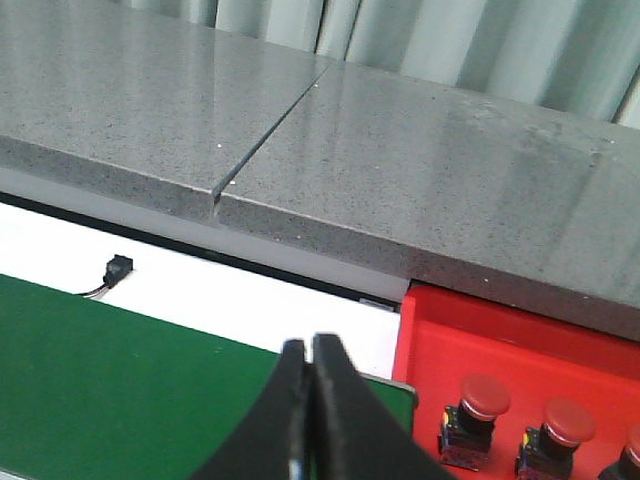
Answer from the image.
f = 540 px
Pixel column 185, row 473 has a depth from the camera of three hundred thirty-seven millimetres.
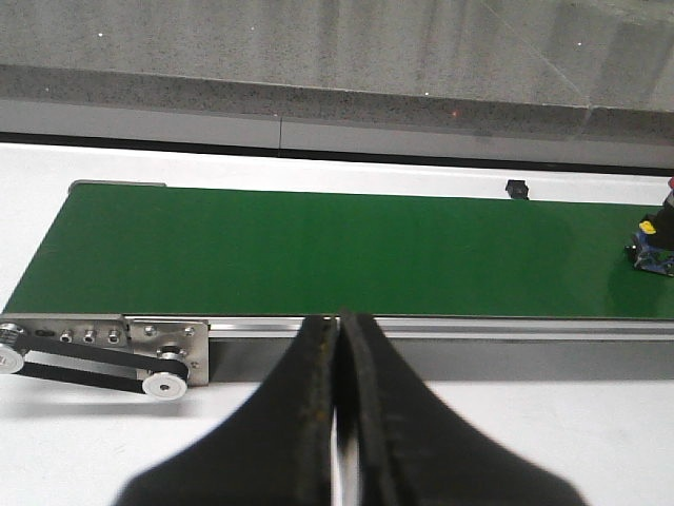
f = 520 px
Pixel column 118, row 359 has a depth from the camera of three hundred twenty-nine millimetres.
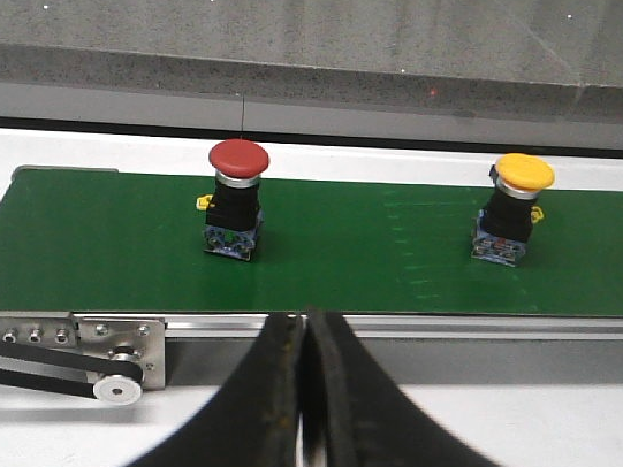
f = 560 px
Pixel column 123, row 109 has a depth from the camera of six hundred sixteen millimetres.
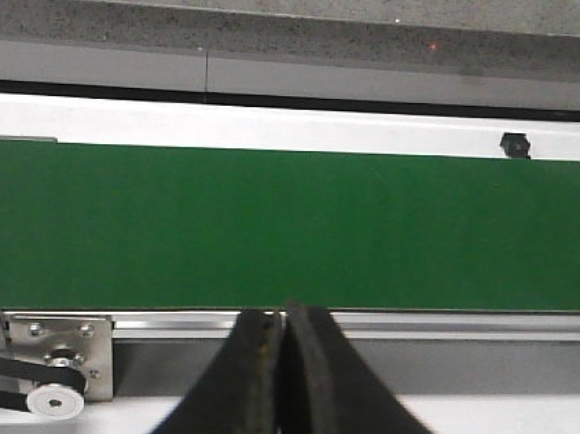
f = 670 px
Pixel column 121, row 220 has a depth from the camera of four hundred millimetres.
